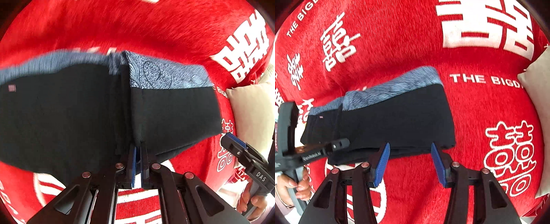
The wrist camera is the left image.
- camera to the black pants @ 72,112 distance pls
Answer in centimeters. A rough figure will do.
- 12 cm
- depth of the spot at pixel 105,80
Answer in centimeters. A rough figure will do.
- 14 cm
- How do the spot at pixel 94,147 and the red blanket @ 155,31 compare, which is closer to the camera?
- The spot at pixel 94,147
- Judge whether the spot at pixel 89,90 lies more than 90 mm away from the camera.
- Yep
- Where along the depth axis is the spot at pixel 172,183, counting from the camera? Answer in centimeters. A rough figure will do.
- 5 cm
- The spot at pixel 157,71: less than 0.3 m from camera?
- Yep
